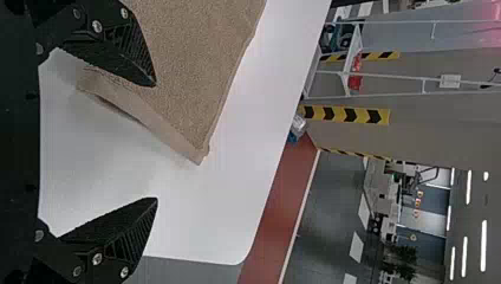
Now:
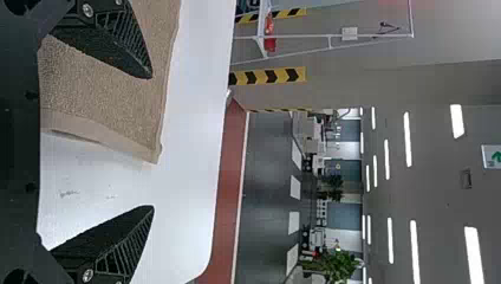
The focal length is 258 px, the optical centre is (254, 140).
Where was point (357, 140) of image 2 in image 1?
[442, 213]
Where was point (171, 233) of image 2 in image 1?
[214, 198]
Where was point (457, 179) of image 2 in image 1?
out of view
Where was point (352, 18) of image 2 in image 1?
[456, 65]
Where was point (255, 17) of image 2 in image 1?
[343, 56]
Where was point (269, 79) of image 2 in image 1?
[348, 118]
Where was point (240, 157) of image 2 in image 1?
[302, 195]
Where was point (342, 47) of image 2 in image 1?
[439, 94]
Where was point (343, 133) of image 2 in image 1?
[424, 201]
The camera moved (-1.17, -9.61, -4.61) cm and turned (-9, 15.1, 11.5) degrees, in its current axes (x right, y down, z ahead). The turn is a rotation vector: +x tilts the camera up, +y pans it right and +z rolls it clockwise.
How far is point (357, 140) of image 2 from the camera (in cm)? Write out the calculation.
Match in image 1: (442, 213)
Lens distortion: small
With the camera's turn undone = (442, 213) rotated by (9, -15.1, -11.5) degrees = (356, 137)
Shift in y = 137 − 140 = -3 px, too small to triangulate
Estimated depth ≈ 1168.1 cm
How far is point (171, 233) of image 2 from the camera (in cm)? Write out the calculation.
Match in image 1: (214, 198)
Lens distortion: small
With the camera's turn undone = (214, 198) rotated by (9, -15.1, -11.5) degrees = (151, 173)
Shift in y = 173 − 233 = -60 px
Pixels from centre = 173 − 140 = 33 px
Depth = (focal length × move down − pixels from centre × move ahead) ÷ shift = (258 × (-9.61) − 33 × (-4.61)) ÷ (-60) = (-2479.38 − (-152.13)) ÷ (-60) = -2327.25 ÷ (-60) = 38.8 cm
